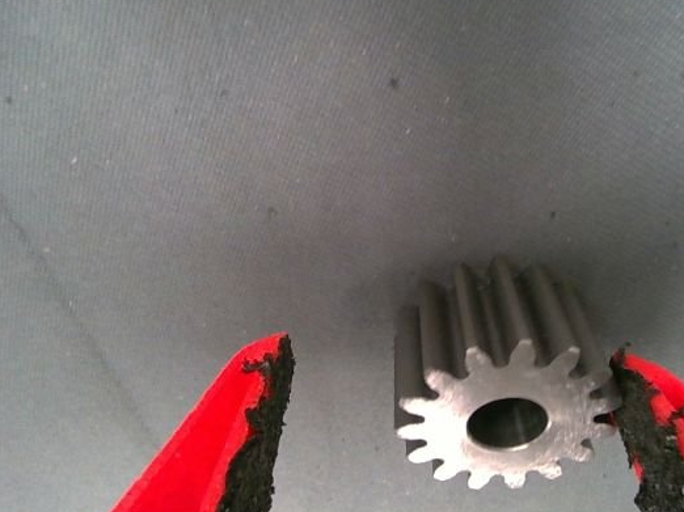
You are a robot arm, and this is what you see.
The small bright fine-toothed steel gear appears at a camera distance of 3.5in.
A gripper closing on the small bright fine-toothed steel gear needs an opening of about 1.5in.
